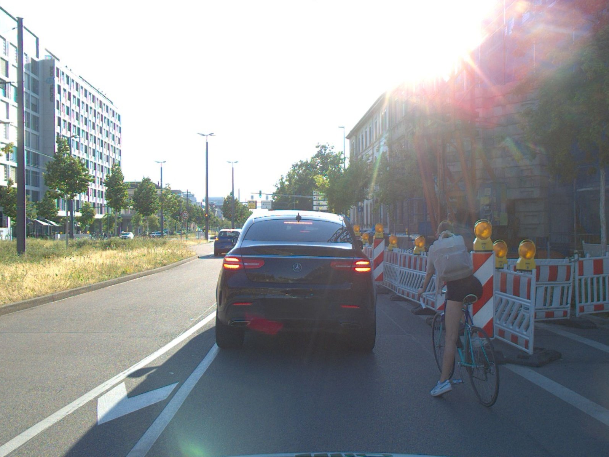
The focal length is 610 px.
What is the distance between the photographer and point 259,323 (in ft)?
22.8

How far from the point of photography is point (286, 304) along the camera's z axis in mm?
6942

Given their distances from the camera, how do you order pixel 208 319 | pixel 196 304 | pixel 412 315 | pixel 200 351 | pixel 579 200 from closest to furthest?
1. pixel 200 351
2. pixel 208 319
3. pixel 412 315
4. pixel 196 304
5. pixel 579 200

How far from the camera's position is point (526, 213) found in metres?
16.4

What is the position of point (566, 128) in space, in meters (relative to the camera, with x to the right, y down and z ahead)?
(5.21, -1.89, 12.15)

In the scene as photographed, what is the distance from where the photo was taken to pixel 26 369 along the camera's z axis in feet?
21.6

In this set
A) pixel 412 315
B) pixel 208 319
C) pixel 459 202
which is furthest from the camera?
pixel 459 202

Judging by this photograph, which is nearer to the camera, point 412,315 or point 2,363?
point 2,363

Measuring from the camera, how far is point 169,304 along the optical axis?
40.0 feet

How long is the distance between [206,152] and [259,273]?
6804 centimetres

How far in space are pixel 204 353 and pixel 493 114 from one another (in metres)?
12.4

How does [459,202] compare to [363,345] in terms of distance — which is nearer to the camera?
[363,345]

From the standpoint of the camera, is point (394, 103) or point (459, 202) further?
point (394, 103)

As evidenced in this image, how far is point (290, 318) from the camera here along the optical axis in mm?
6934

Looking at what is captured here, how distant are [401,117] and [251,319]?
42.1 metres

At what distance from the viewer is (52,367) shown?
673 cm

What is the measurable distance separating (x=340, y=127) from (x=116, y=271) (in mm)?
39889

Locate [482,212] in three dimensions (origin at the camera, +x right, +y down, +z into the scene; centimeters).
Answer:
(441, -38, 1515)

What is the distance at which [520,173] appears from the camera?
1629 centimetres

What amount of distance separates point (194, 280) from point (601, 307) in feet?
36.0

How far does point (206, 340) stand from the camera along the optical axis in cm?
844

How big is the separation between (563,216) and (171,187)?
47.5 meters

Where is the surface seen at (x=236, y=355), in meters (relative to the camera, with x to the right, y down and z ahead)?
(-0.77, 1.37, 7.00)
